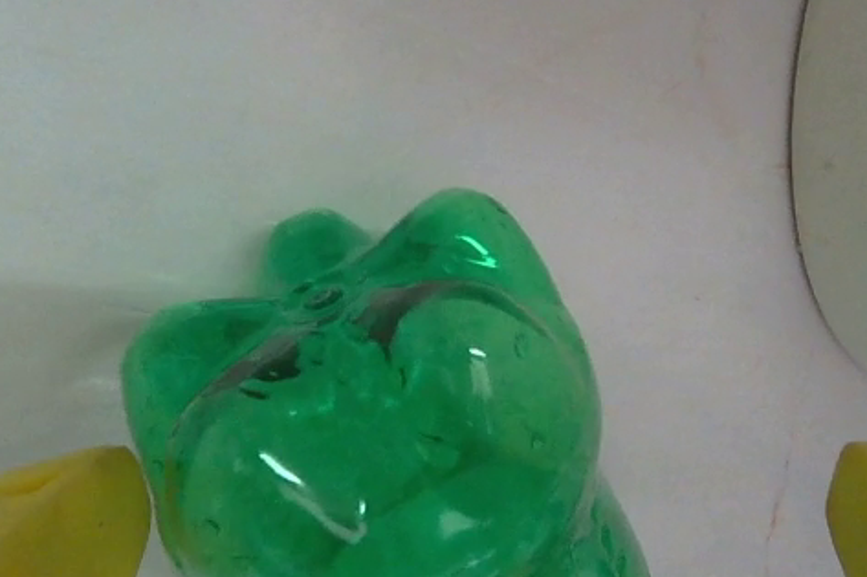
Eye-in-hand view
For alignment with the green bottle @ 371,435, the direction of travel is left.
